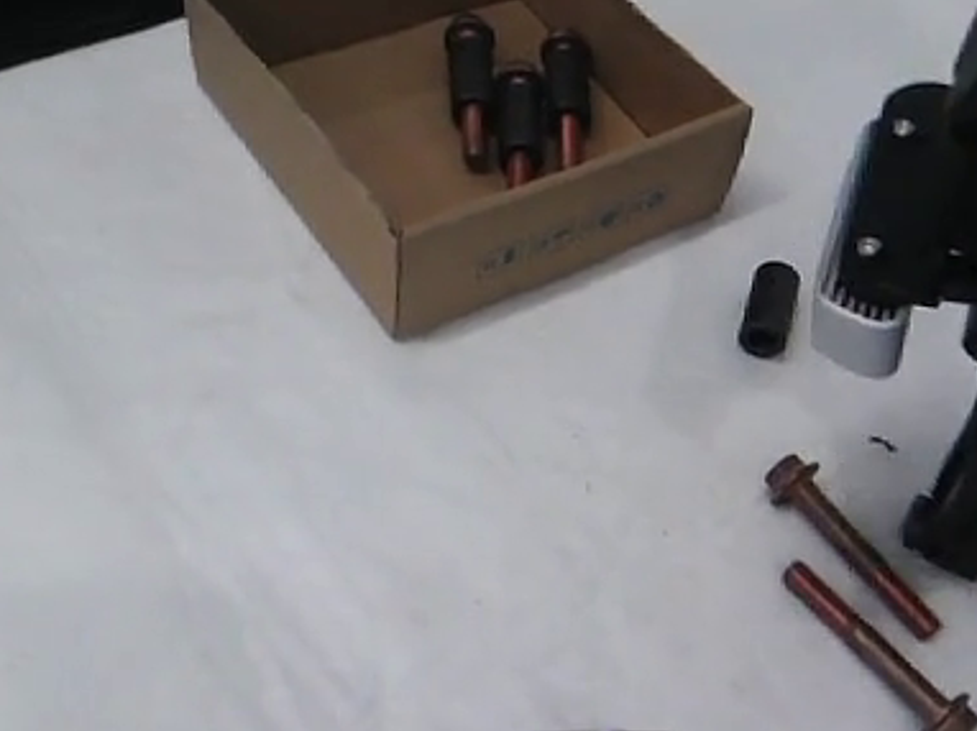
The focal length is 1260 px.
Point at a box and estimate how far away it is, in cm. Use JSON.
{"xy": [538, 226], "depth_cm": 42.8}
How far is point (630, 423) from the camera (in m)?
0.434
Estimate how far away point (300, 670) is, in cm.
36.7
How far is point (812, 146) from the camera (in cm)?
52.6
